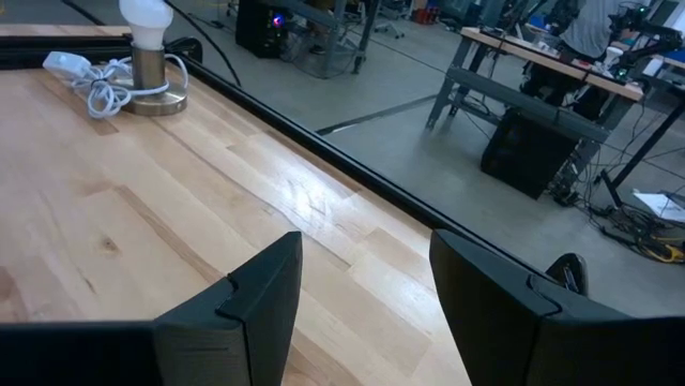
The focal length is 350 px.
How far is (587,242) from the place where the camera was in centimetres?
217.3

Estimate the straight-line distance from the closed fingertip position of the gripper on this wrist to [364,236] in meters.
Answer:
0.273

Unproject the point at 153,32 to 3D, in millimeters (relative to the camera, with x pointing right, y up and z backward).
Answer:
(-233, 197, -431)

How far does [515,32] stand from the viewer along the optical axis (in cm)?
244.0

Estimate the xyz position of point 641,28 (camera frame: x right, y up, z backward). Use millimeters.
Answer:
(1792, 967, -2062)

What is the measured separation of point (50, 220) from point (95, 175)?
69 mm

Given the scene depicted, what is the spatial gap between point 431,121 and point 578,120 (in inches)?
42.75

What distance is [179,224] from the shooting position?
32.5cm

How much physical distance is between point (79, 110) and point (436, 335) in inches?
19.08

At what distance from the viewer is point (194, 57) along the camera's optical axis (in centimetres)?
64.9

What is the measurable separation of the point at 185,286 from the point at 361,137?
2330mm

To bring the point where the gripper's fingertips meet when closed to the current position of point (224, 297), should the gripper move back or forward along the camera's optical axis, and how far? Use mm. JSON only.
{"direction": "back", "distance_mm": 42}

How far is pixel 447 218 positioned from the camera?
417 mm

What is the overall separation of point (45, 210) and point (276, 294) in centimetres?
32.6

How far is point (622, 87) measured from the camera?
199.8 centimetres

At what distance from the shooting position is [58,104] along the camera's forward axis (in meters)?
0.430

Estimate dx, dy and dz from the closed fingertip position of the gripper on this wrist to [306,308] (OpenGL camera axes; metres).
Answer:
(-0.039, -0.078, -0.179)

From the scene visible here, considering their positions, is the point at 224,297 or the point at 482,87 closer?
the point at 224,297

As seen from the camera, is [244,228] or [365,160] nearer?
[244,228]

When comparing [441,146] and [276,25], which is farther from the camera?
[276,25]

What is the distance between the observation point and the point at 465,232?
0.404m

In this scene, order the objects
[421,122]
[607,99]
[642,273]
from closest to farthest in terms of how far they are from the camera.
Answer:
[642,273]
[607,99]
[421,122]

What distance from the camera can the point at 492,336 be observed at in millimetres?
72

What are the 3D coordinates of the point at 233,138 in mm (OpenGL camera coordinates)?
(-145, 70, -471)

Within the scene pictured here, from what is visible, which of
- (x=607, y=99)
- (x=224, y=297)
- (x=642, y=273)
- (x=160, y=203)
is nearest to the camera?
(x=224, y=297)

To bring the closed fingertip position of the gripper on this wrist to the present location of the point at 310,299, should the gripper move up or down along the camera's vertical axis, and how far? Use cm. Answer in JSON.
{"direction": "down", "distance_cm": 7.3}
